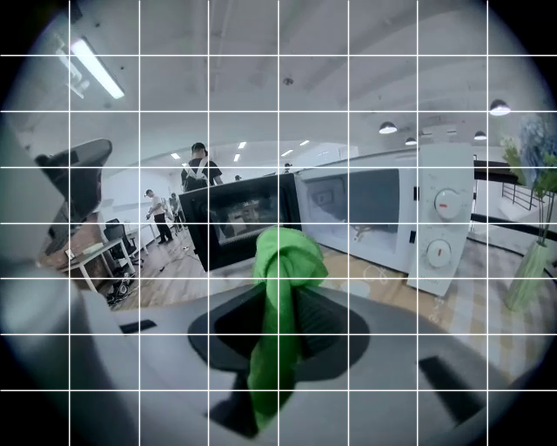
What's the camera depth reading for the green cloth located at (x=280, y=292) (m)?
~0.09m
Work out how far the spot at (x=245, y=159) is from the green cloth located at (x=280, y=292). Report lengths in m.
~5.52m
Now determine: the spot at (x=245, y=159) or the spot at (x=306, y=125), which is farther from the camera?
the spot at (x=245, y=159)
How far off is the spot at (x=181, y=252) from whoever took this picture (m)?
~2.48m
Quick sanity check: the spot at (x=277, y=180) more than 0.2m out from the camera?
yes
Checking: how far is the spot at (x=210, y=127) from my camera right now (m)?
~2.38m
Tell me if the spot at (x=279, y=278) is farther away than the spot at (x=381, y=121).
no
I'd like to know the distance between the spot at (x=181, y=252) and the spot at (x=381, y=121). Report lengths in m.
~7.09m
